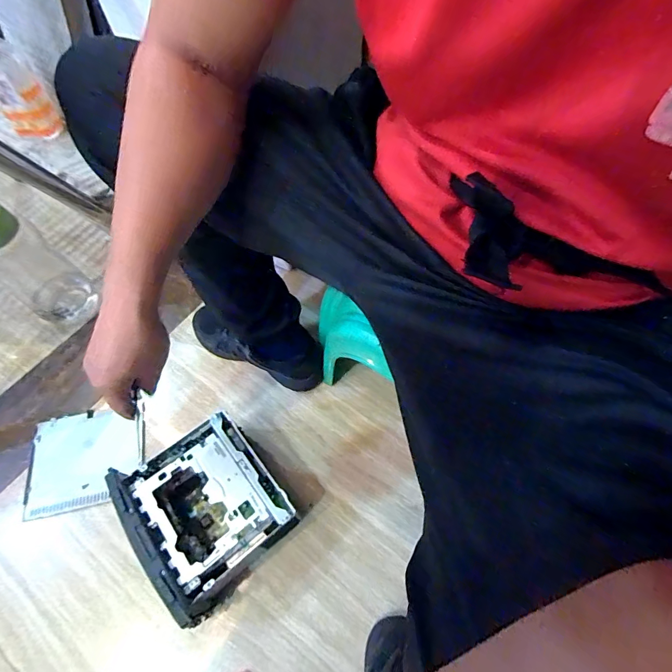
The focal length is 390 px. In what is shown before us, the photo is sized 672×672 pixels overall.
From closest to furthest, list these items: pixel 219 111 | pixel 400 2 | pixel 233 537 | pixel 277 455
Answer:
pixel 400 2 → pixel 219 111 → pixel 233 537 → pixel 277 455

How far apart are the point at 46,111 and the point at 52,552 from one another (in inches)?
36.80

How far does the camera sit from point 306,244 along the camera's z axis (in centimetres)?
37.5

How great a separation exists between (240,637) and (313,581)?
11.6 centimetres

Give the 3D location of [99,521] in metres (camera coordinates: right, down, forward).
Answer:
(-0.356, 0.280, 0.586)

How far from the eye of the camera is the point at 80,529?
0.583 m

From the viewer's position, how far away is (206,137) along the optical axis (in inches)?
13.52

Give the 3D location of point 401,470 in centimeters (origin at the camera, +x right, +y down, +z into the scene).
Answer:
(10.4, 21.4, 61.7)

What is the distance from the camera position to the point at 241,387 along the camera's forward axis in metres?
0.696

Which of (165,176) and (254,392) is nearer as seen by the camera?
(165,176)

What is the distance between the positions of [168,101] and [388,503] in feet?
1.873

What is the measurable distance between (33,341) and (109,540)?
1.386 feet

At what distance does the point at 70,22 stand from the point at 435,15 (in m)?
0.918

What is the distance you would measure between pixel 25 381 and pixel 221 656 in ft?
1.869

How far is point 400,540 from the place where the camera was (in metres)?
0.573

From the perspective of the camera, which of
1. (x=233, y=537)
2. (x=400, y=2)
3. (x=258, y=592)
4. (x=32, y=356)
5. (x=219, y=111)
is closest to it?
(x=400, y=2)

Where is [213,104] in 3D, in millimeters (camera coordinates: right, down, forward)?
(-104, -197, 332)

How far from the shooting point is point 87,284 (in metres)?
0.769

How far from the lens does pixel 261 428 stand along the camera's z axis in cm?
65.7

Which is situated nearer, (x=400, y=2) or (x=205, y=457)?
(x=400, y=2)

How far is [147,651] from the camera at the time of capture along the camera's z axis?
50.7 cm

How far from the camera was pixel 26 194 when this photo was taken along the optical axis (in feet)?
3.144

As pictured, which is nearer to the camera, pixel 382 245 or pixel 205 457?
pixel 382 245
